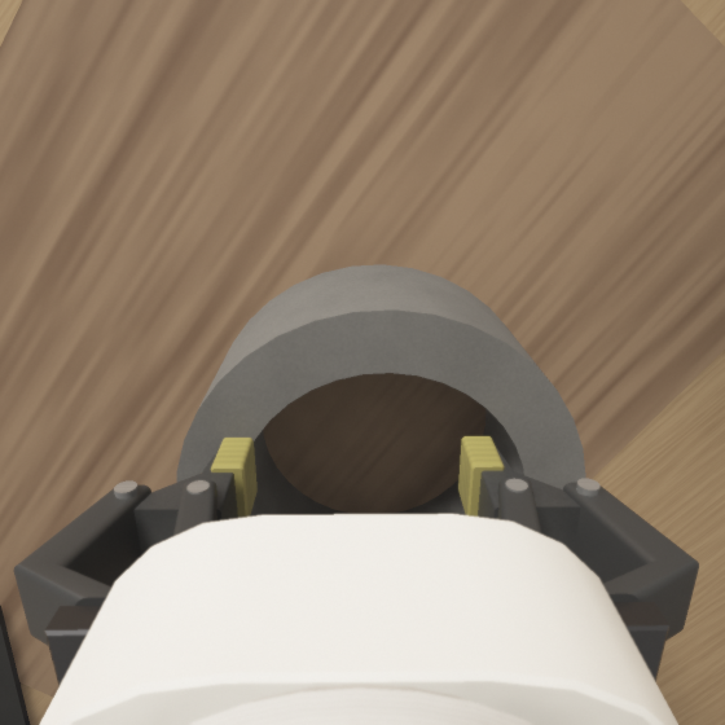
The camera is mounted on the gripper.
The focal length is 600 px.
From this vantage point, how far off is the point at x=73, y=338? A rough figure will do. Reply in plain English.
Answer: Along the camera's viewing axis, the point at x=73, y=338 is 19 centimeters out.
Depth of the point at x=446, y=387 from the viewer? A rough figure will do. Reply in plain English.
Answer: The depth of the point at x=446, y=387 is 20 centimeters.
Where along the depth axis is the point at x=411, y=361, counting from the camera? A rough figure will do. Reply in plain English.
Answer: The point at x=411, y=361 sits 14 centimeters from the camera.
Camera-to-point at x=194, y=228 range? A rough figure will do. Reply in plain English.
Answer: The depth of the point at x=194, y=228 is 18 centimeters.
